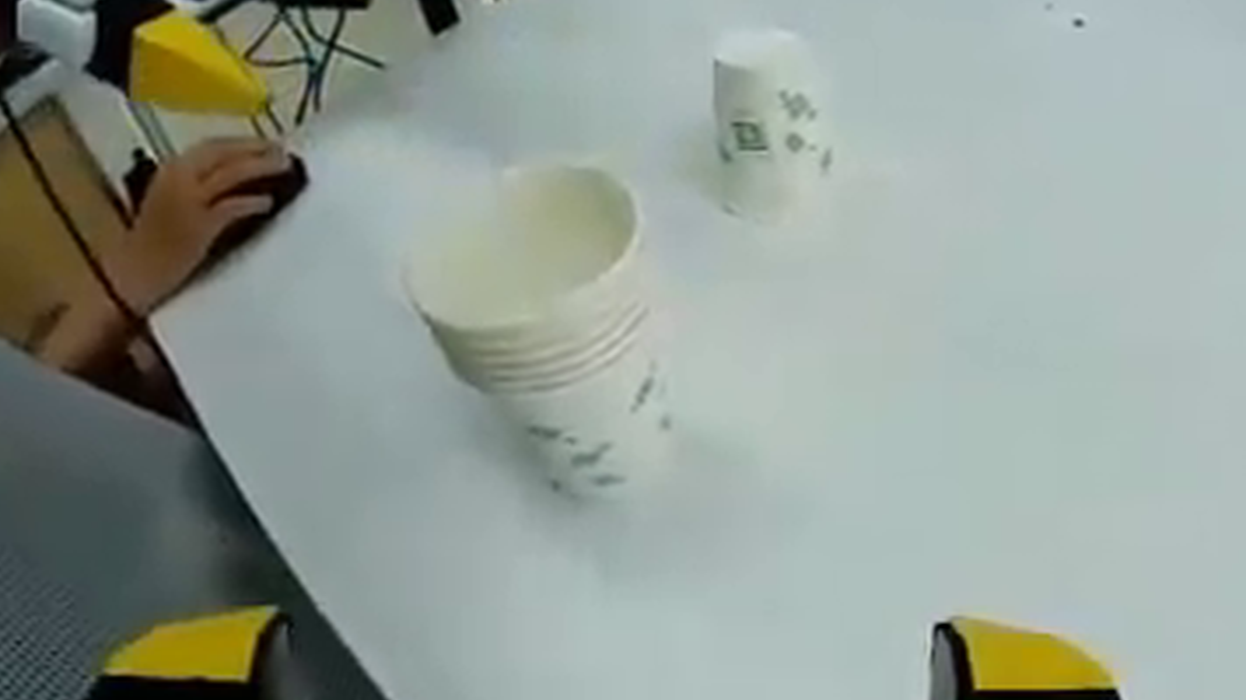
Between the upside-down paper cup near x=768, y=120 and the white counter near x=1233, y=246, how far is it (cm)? That's roughly 26.1 centimetres.
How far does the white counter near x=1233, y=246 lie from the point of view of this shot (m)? 0.276 metres.
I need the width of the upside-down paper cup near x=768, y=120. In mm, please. About 53 millimetres.
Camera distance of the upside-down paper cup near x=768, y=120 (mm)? The camera is 334 millimetres from the upside-down paper cup near x=768, y=120.
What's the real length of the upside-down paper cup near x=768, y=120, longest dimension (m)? Around 0.094 metres, longest side.
